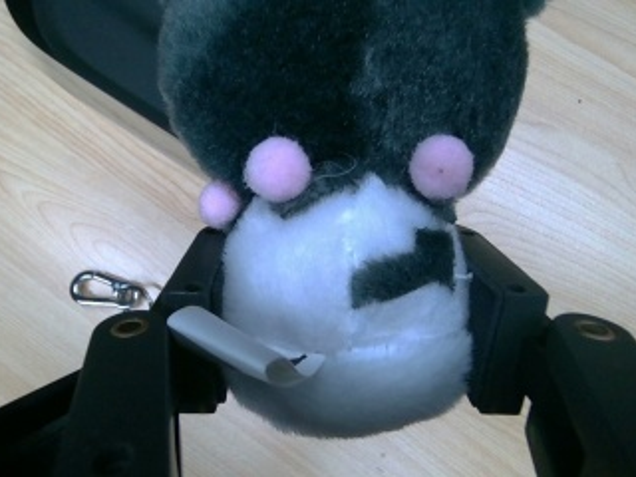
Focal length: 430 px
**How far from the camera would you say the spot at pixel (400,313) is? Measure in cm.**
About 7.4 cm.

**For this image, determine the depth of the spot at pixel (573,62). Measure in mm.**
About 284 mm.

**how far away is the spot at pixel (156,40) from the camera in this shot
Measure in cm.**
About 29.9 cm.

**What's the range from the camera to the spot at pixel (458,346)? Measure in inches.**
About 3.1 in.

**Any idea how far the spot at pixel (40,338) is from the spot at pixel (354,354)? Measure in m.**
About 0.300 m.

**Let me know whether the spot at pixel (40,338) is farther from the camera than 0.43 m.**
No.

